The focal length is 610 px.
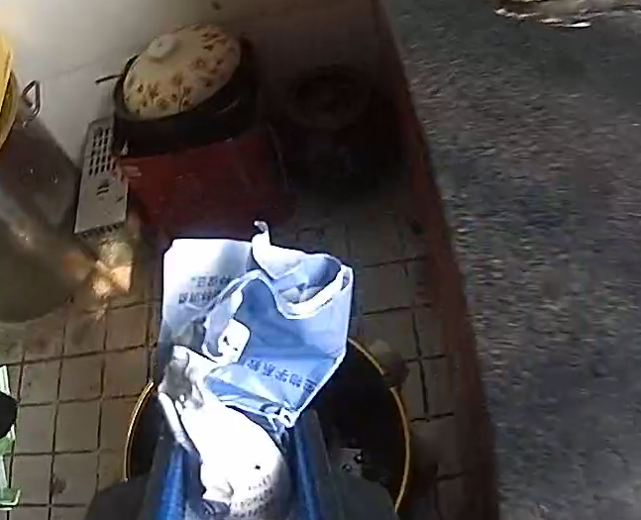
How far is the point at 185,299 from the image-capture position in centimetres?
11.8

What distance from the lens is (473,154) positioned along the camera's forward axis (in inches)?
9.97

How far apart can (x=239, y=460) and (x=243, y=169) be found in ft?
3.16

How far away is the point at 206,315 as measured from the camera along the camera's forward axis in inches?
4.52

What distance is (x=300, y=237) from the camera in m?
1.18

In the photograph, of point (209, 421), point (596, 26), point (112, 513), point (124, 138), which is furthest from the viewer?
point (124, 138)

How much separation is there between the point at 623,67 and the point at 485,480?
0.20m

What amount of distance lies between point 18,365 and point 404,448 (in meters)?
0.98

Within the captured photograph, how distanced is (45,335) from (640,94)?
118.9cm

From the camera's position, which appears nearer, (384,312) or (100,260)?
(384,312)

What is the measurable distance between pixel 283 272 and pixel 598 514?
0.468 feet

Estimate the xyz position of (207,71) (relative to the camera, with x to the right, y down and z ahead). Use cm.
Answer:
(-18.0, -31.2, 95.9)

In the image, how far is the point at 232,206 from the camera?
1116mm

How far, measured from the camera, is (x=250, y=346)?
0.11 m

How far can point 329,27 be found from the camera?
1.10 meters

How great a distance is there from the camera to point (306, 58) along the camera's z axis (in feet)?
3.81

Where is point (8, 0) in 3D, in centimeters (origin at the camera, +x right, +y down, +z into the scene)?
(-55.9, -49.1, 94.2)

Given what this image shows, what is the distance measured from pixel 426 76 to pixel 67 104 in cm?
110.6

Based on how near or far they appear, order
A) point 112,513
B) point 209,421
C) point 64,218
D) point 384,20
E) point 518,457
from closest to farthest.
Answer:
point 112,513 < point 209,421 < point 518,457 < point 384,20 < point 64,218

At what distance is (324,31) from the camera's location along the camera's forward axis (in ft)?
3.64

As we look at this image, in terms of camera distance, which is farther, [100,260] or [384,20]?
[100,260]

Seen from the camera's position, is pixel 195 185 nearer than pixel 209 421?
No

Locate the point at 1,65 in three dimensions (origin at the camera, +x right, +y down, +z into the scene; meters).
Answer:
(-0.555, -0.355, 0.934)
